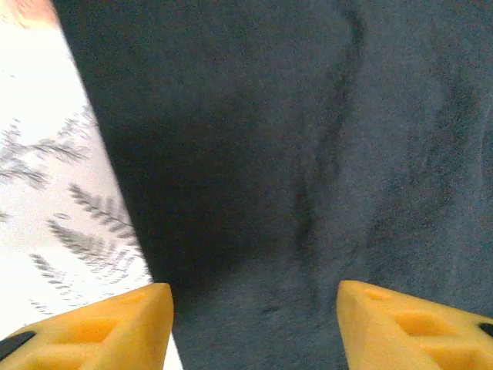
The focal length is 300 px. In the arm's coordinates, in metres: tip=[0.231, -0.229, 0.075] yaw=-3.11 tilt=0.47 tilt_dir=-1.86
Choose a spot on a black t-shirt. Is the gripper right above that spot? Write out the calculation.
Black t-shirt: pixel (298, 146)
Spot straight below the gripper: (235, 252)
Error right in the picture ≈ 0.033 m
Error up in the picture ≈ 0.054 m
Picture right, in the arm's axes = (cos(yaw), sin(yaw)) = (cos(-3.11), sin(-3.11)) = (-1.000, -0.032)
Picture up, in the arm's axes = (-sin(yaw), cos(yaw)) = (0.032, -1.000)
Move = error right · picture right + error up · picture up = 0.033 · (-1.000, -0.032) + 0.054 · (0.032, -1.000) = (-0.031, -0.055) m
Goal = tip + move = (0.231, -0.229) + (-0.031, -0.055) = (0.200, -0.284) m
Length of the move = √((-0.031)² + (-0.055)²) = 0.063 m
Lined up (within 0.02 m)? 0.063 ≥ 0.02, so no
